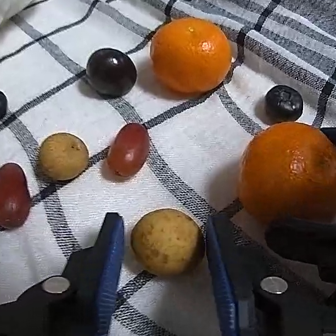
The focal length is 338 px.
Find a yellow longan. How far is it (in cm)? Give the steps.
Location: (167, 241)
Edge pixels: (136, 258), (199, 226)
Apparent size = √((199 − 136)² + (258 − 226)²) = 71 px
Actual size ≈ 2.6 cm
Depth = focal length × actual size ÷ apparent size = 338 × 2.6 ÷ 71 = 12.4 cm
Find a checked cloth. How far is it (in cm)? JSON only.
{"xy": [195, 142], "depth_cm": 16.9}
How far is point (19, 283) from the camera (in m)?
0.121
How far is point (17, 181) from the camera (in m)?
0.142
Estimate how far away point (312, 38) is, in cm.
20.6
